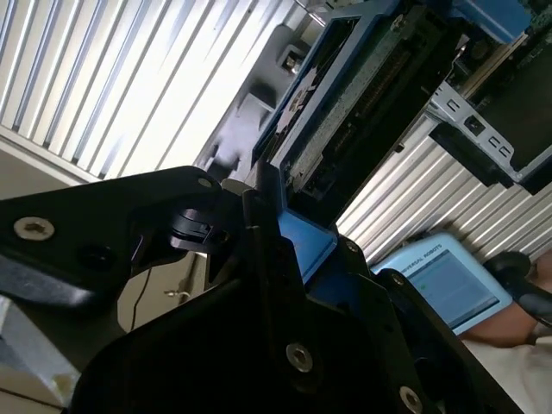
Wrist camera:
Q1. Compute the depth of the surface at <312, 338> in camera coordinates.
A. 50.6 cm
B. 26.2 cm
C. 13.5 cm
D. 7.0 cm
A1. D

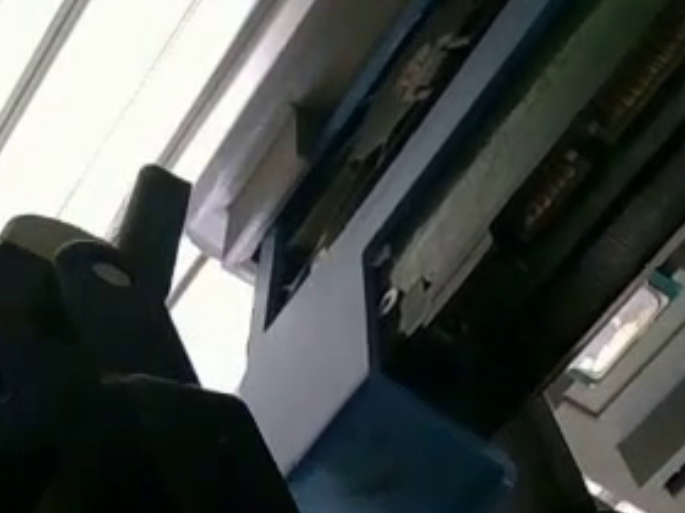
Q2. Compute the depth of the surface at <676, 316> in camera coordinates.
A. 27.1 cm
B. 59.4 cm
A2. A

